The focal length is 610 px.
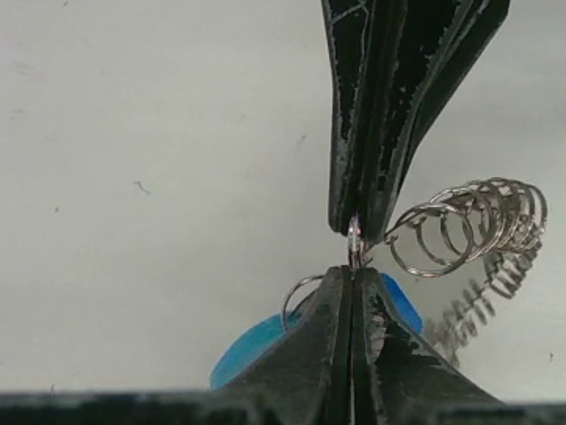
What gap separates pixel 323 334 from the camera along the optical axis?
0.101 m

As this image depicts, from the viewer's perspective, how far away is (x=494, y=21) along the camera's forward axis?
0.533 feet

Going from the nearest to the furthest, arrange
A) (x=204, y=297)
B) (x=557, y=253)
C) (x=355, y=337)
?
(x=355, y=337), (x=557, y=253), (x=204, y=297)

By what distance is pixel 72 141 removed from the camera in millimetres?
458

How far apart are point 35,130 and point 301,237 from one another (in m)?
0.232

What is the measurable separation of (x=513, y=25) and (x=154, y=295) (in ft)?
1.006

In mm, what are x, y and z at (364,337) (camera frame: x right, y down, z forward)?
(13, 20, 99)

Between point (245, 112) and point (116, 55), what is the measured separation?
0.442ft

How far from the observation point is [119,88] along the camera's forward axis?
478mm

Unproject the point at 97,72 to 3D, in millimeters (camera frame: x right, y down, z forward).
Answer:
(-142, -108, 493)

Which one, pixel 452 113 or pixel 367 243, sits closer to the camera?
pixel 367 243

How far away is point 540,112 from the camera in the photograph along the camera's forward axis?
1.235 ft

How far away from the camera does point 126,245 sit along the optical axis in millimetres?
395

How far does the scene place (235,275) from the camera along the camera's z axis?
36.5 centimetres

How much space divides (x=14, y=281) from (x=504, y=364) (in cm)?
29.6

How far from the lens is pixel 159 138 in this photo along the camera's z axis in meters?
0.439

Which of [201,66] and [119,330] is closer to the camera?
[119,330]

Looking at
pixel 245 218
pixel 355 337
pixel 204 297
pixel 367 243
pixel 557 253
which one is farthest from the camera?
pixel 245 218

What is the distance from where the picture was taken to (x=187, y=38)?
493mm

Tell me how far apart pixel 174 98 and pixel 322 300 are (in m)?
0.362

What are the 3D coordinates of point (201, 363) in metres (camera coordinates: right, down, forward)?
(-0.043, 0.081, 0.341)

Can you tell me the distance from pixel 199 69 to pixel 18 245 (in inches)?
6.91

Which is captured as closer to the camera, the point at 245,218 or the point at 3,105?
the point at 245,218
